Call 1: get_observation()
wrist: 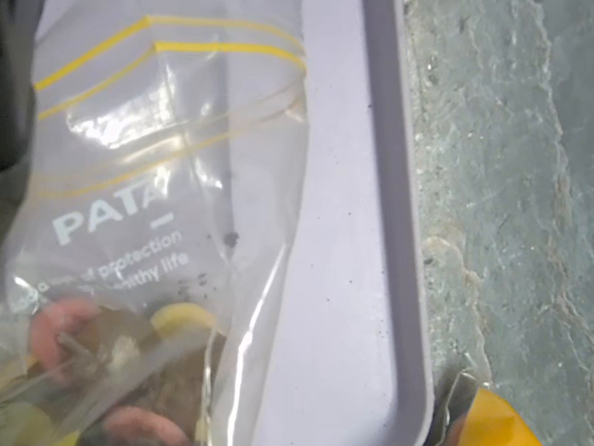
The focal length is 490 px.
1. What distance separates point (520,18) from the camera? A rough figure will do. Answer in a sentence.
Point (520,18) sits about 20 centimeters away.
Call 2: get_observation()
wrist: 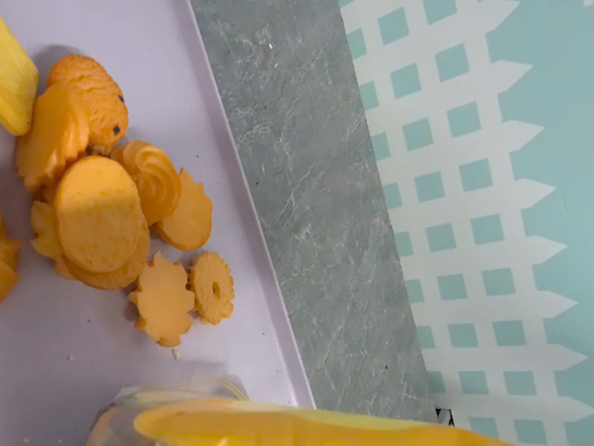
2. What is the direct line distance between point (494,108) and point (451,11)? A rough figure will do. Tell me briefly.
Somewhere around 11 centimeters.
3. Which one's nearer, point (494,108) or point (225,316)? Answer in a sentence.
It looks like point (225,316) is nearer.
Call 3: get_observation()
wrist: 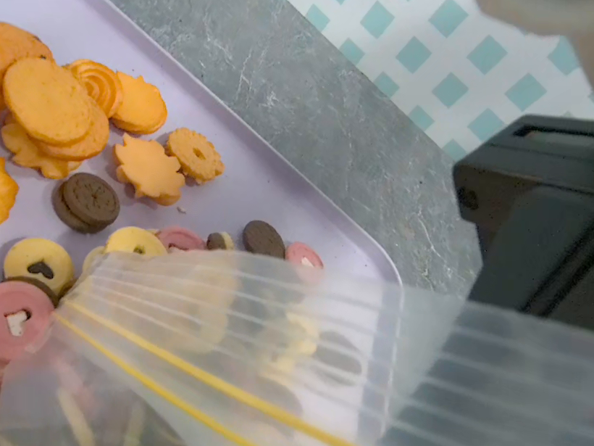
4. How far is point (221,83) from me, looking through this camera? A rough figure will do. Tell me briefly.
About 41 centimeters.
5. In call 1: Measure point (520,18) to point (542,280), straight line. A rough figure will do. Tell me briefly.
~9 centimeters
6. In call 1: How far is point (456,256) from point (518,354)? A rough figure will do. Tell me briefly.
Looks like 5 centimeters.
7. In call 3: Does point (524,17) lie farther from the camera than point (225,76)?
No
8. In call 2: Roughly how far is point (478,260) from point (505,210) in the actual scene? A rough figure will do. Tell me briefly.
Around 6 centimeters.
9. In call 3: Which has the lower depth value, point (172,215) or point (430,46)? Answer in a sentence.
Point (172,215) is closer.
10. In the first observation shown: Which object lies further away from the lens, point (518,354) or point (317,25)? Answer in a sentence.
Point (518,354) is the more distant one.
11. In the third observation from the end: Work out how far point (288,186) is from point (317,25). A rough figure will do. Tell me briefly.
Just about 5 centimeters.
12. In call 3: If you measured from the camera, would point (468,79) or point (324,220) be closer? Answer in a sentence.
Point (324,220) is closer.
